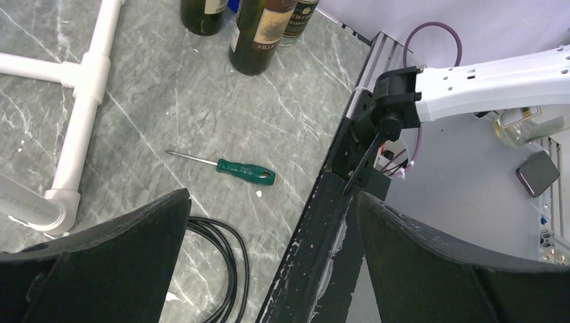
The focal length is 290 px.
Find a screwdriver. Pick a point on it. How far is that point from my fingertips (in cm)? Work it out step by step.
Where the fingertips would meet: at (272, 197), depth ≈ 14.9 cm
Screwdriver: at (254, 174), depth ≈ 42.0 cm
Ahead = object depth - fingertip depth = 42.0 - 14.9 = 27.1 cm
Right of the fingertips ≈ -3.7 cm
Down from the fingertips ≈ -0.1 cm
Distance = √(ahead² + right² + down²) = √(27.1² + (-3.7)² + (-0.1)²) = 27.4 cm
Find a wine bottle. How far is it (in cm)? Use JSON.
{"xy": [298, 26], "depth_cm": 50.4}
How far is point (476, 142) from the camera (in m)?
0.65
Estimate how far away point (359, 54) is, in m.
0.62
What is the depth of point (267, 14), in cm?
38.0
